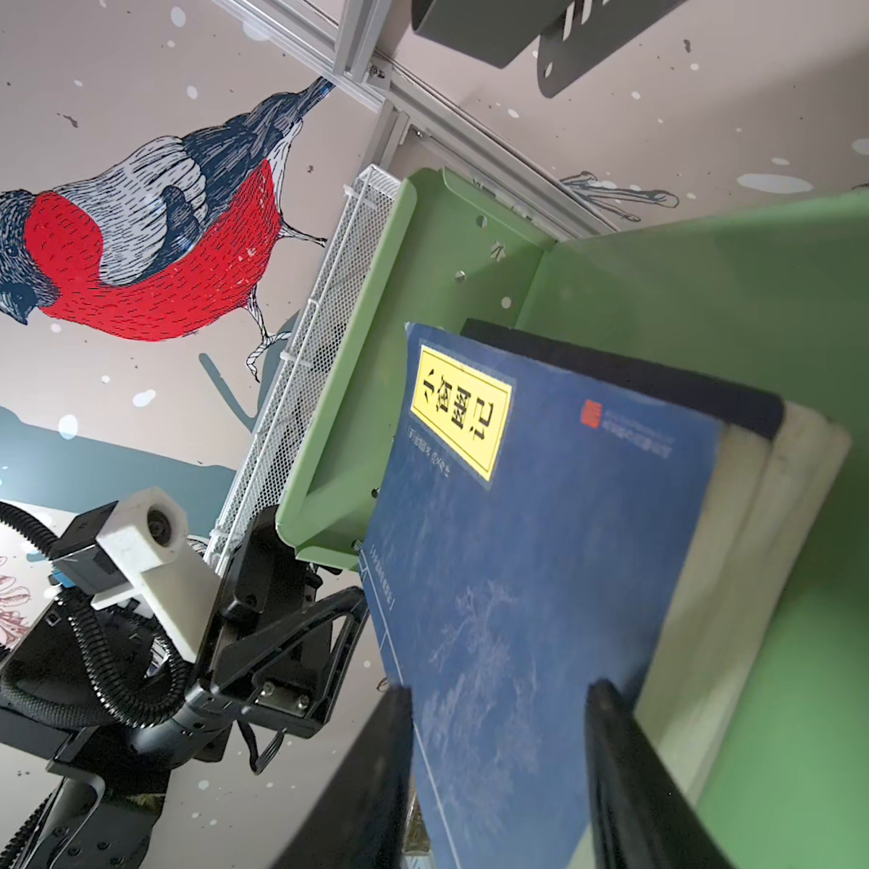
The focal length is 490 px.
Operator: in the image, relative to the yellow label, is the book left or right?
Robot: right
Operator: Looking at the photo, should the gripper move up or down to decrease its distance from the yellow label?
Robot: up
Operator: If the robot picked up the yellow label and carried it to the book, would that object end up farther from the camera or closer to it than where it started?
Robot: closer
